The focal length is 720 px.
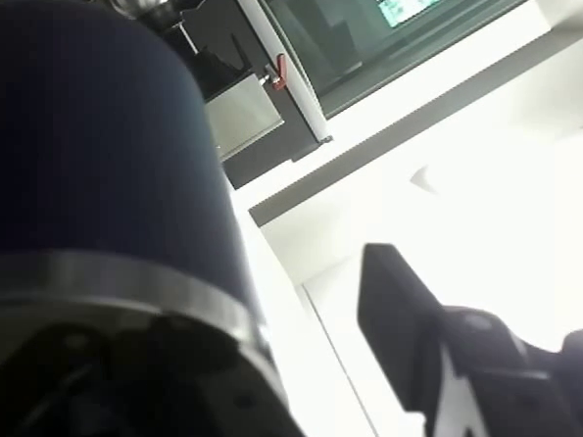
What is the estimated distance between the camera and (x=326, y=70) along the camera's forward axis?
4.988 metres

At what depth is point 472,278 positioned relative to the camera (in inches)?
147.69

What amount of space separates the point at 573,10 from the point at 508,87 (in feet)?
1.858

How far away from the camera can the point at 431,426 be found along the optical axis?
0.467 ft

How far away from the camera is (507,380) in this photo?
110 mm

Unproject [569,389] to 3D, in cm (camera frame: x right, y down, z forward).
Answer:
(4.4, 2.8, 12.8)

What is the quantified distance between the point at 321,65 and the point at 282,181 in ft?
2.920

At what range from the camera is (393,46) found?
492.7 centimetres

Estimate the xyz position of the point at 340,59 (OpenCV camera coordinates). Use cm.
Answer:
(31.6, -107.5, 496.4)

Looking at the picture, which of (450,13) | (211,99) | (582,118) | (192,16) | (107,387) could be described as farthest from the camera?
(450,13)

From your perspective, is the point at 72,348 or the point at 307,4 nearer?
the point at 72,348

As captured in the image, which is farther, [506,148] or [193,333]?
[506,148]

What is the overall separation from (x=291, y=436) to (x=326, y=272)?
438.3 cm

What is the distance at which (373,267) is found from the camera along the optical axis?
17.1 centimetres

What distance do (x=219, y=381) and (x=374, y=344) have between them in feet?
0.247

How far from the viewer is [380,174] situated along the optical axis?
441.9 centimetres

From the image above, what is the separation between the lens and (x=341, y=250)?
4.574 m
